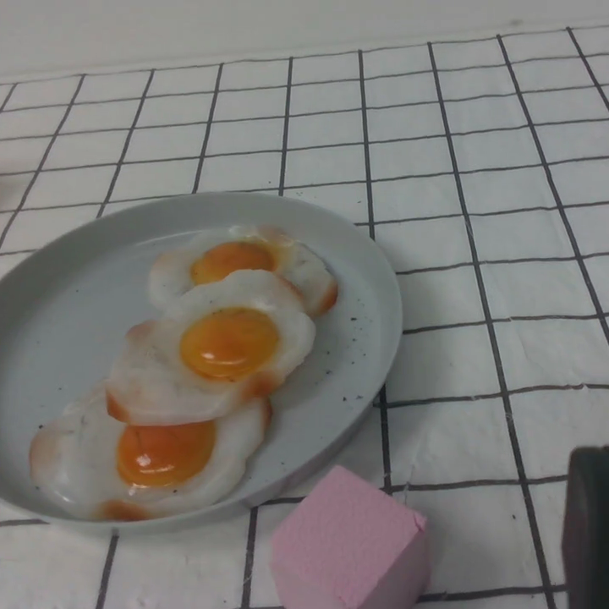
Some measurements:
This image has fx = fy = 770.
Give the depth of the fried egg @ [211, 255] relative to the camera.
35.8 centimetres
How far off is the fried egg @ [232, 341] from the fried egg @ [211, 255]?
7.1 centimetres
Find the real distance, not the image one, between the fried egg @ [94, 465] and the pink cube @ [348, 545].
11.4 centimetres
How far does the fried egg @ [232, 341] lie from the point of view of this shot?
30.2 centimetres
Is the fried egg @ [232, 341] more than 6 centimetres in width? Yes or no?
yes
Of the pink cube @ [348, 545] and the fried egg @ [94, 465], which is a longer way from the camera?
the fried egg
